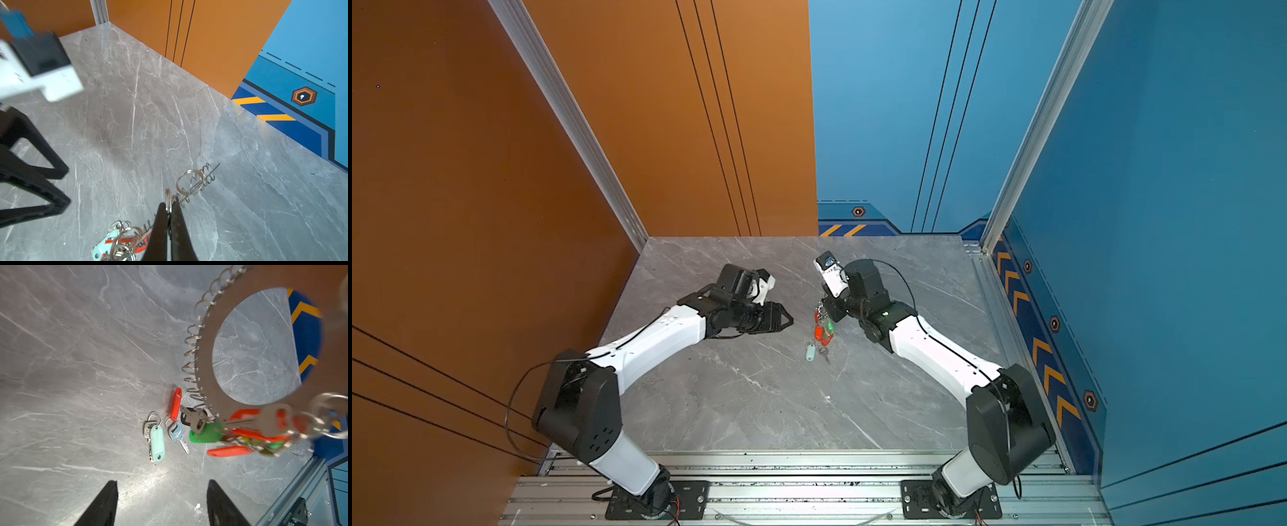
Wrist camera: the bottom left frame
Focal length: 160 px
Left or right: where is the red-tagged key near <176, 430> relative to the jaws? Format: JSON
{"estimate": "right"}
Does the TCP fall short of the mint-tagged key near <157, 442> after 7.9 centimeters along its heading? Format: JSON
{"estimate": true}
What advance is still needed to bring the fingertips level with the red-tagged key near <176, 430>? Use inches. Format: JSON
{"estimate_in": 5.5}
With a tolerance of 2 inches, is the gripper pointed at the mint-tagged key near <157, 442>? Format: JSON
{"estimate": false}
